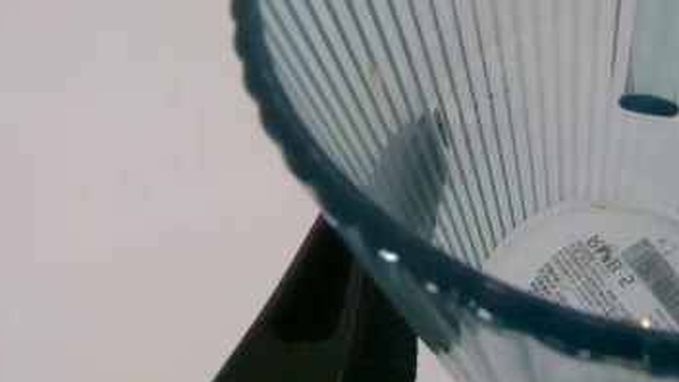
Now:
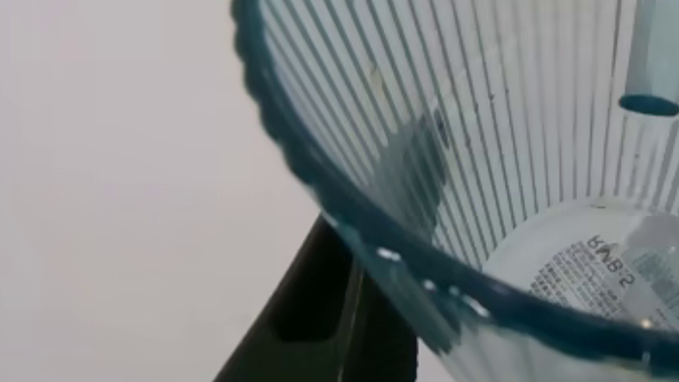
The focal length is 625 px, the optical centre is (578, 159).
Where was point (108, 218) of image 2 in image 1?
hidden
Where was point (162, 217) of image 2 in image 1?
hidden
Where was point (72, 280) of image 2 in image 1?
out of view
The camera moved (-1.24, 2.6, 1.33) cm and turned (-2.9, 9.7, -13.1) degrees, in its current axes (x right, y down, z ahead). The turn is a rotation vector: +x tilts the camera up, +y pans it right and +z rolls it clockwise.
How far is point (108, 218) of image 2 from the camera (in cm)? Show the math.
In image 1: hidden, so can't triangulate
Depth: about 29.8 cm
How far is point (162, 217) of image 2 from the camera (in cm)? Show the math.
In image 1: hidden, so can't triangulate
Depth: about 29.6 cm
